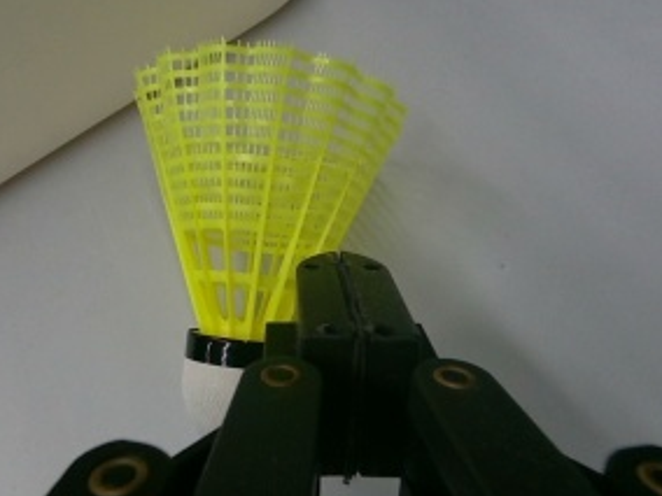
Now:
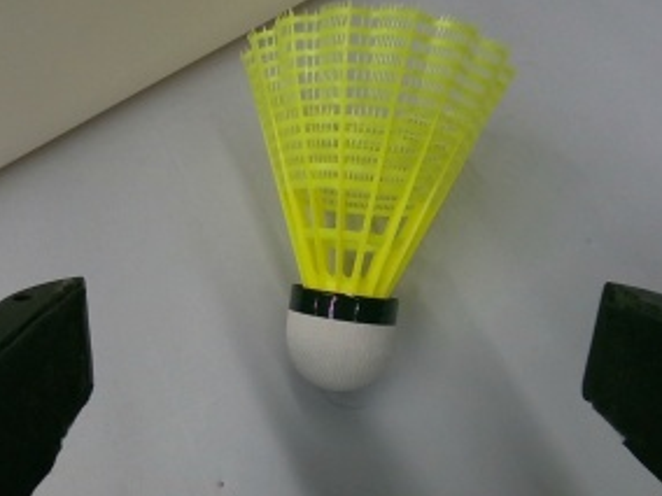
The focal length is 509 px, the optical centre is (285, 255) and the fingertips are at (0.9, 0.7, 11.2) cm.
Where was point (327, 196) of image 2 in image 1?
[215, 237]
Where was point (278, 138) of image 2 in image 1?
[166, 178]
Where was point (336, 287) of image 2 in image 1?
[230, 332]
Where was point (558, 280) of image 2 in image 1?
[471, 308]
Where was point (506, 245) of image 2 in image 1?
[419, 274]
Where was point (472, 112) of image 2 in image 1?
[360, 148]
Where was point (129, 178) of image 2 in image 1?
[52, 231]
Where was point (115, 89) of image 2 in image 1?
[30, 145]
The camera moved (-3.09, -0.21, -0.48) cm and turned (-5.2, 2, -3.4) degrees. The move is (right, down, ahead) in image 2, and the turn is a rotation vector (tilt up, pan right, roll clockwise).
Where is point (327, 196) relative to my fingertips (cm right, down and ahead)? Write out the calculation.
Match in image 1: (215, 237)
Lens distortion: small
Corrected for the turn = (215, 237) rotated by (5.2, -2, 3.4) degrees = (199, 186)
Shift in x = 199 - 327 = -128 px
Pixels from centre = 199 - 285 = -86 px
Depth = (focal length * move right - pixels from centre * move ahead) / shift = (509 * (-3.09) - (-86) * (-0.48)) / (-128) = (-1572.81 - 41.28) / (-128) = -1614.09 / (-128) = 12.6 cm
Right of the camera = (x - centre x) * depth / focal length = (327 - 285) * 12.6 / 509 = 1.0 cm
Down from the camera = (y - centre y) * depth / focal length = (196 - 255) * 12.6 / 509 = -1.5 cm
From the fingertips = (right, down, depth) - fingertips = (1.0, -1.5, 12.6) - (0.9, 0.7, 11.2) = (0.1, -2.2, 1.4) cm
Between the fingers? no
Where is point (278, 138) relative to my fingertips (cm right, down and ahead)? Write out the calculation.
Match in image 1: (166, 178)
Lens distortion: small
Corrected for the turn = (166, 178) rotated by (5.2, -2, 3.4) degrees = (151, 121)
Shift in x = 151 - 278 = -127 px
Pixels from centre = 151 - 285 = -134 px
Depth = (focal length * move right - pixels from centre * move ahead) / shift = (509 * (-3.09) - (-134) * (-0.48)) / (-127) = (-1572.81 - 64.32) / (-127) = -1637.13 / (-127) = 12.9 cm
Right of the camera = (x - centre x) * depth / focal length = (278 - 285) * 12.9 / 509 = -0.2 cm
Down from the camera = (y - centre y) * depth / focal length = (138 - 255) * 12.9 / 509 = -3.0 cm
From the fingertips = (right, down, depth) - fingertips = (-0.2, -3.0, 12.9) - (0.9, 0.7, 11.2) = (-1.1, -3.7, 1.7) cm
Between the fingers? no
